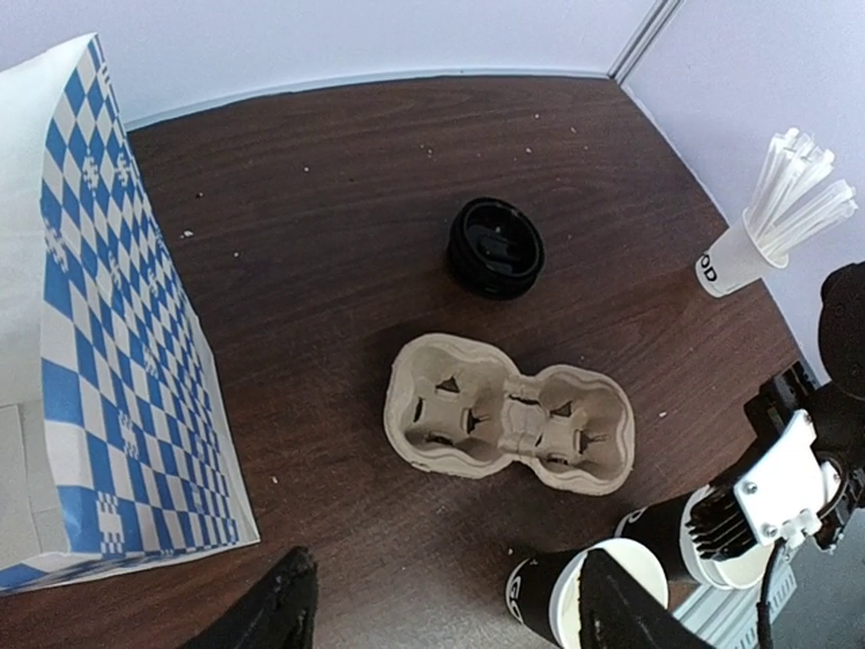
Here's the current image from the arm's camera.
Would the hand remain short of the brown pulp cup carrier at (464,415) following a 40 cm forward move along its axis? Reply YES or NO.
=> NO
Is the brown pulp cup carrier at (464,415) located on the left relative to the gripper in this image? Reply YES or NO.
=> NO
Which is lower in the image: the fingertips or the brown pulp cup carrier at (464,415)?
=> the fingertips
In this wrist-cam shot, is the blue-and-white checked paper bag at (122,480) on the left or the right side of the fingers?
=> left
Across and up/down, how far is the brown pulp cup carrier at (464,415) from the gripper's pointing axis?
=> 1.2 cm to the right, then 12.7 cm down
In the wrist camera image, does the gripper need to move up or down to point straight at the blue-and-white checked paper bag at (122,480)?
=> up
